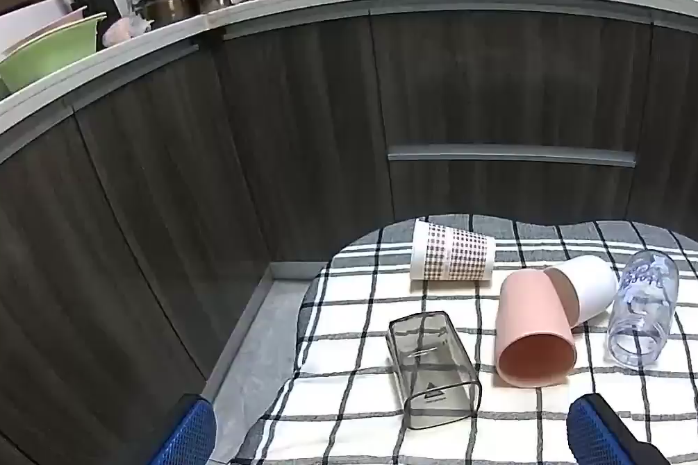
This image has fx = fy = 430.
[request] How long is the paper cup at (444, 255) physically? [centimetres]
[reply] around 9.4cm
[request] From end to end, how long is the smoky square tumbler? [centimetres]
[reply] around 10.4cm
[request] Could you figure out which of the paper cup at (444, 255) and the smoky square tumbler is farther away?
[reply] the paper cup
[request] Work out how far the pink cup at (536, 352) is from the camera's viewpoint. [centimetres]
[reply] around 39.0cm
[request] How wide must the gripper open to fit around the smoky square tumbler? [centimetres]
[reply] around 6.6cm
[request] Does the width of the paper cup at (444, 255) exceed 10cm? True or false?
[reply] false
